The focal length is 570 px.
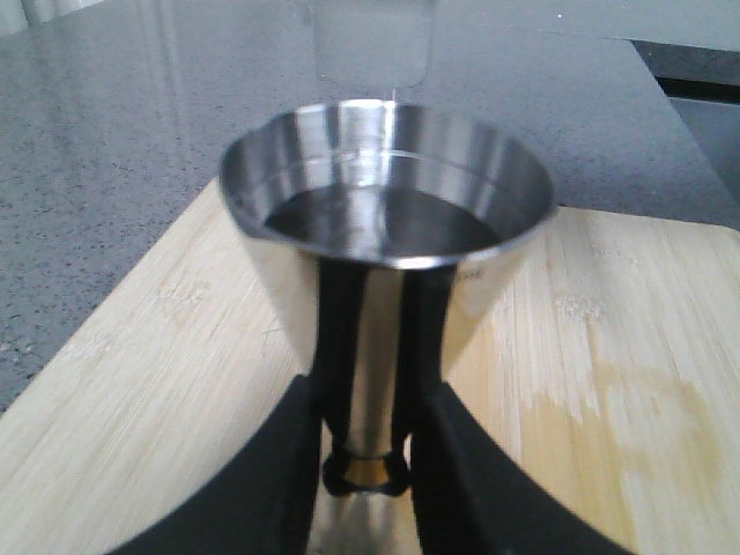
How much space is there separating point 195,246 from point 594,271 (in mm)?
181

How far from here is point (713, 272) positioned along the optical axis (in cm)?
26.3

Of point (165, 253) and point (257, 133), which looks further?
point (165, 253)

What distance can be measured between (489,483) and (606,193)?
318mm

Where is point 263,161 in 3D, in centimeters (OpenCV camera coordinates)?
(-1.7, -1.5, 9.1)

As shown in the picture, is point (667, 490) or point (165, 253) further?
point (165, 253)

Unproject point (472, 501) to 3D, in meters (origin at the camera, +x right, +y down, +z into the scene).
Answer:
(0.015, 0.036, 0.083)

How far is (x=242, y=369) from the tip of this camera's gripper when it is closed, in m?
0.10

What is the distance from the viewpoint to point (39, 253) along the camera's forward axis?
27.7 cm

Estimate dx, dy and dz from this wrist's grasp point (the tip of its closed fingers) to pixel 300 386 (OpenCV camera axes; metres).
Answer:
(-0.013, -0.009, -0.011)

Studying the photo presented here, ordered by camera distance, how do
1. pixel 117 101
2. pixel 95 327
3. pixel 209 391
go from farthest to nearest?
pixel 117 101, pixel 95 327, pixel 209 391

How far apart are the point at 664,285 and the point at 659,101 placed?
322mm

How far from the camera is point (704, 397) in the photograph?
0.20 meters

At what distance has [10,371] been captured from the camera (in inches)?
8.52

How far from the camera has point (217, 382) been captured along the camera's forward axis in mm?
195

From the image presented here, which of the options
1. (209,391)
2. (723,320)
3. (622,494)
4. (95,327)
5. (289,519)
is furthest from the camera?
(723,320)

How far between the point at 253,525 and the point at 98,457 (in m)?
0.12

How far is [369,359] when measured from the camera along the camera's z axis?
3.09 inches

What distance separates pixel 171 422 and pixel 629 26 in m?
0.76

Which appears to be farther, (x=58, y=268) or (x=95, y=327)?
(x=58, y=268)

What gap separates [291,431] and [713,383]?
17.8 centimetres

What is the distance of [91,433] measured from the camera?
0.17m

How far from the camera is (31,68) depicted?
486 millimetres

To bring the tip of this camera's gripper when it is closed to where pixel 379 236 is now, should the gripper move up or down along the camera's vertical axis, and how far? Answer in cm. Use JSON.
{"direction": "up", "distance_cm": 3.6}

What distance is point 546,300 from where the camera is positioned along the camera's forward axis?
0.24 m

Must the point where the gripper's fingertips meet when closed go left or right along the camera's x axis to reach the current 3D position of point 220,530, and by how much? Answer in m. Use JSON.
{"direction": "left", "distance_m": 0.017}

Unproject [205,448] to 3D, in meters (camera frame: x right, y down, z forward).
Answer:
(-0.050, 0.058, 0.173)
